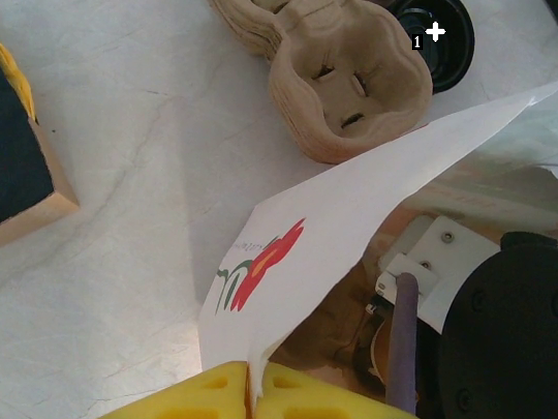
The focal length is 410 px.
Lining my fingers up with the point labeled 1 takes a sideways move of 172 millimeters to the right.
